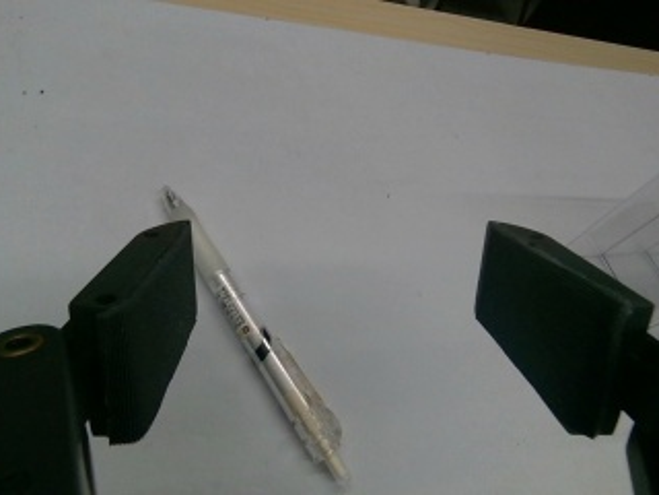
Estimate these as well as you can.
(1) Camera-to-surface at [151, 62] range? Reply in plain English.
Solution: From the lens, the surface at [151, 62] is about 268 millimeters away.
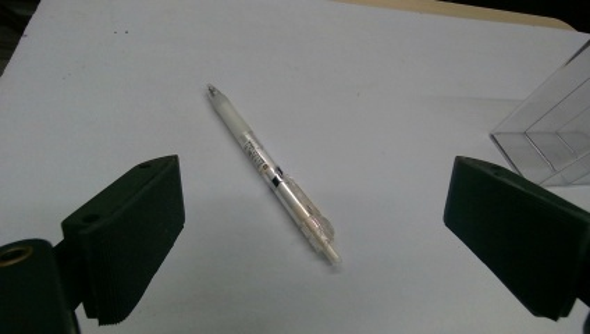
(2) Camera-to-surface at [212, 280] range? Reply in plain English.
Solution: From the lens, the surface at [212, 280] is about 149 millimeters away.
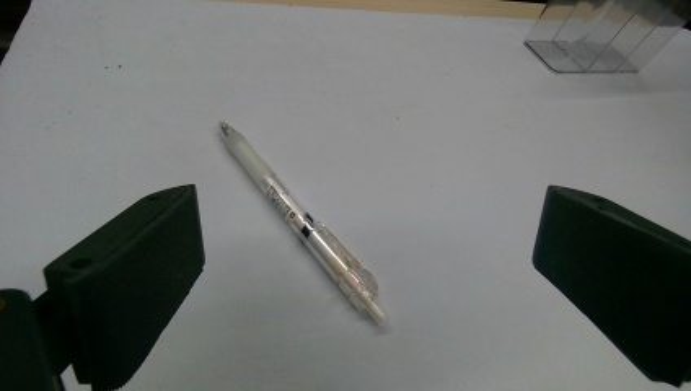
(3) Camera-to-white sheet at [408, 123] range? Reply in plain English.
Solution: From the lens, the white sheet at [408, 123] is about 263 millimeters away.
